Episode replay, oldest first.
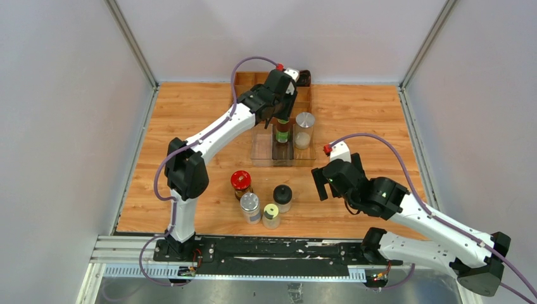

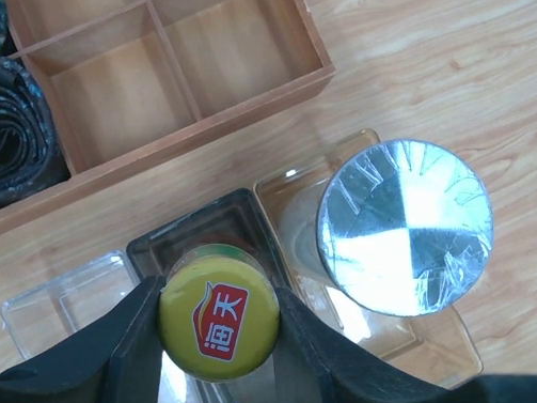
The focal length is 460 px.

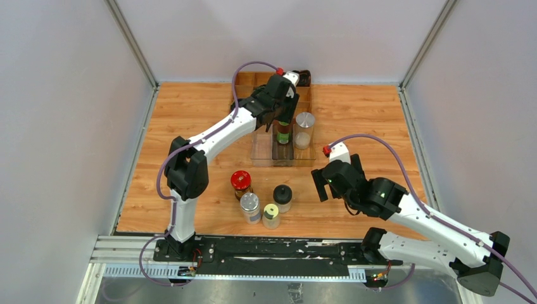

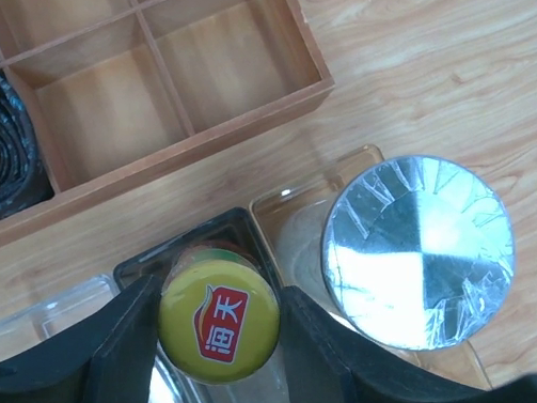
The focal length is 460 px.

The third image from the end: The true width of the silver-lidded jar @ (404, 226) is 7.0 cm.
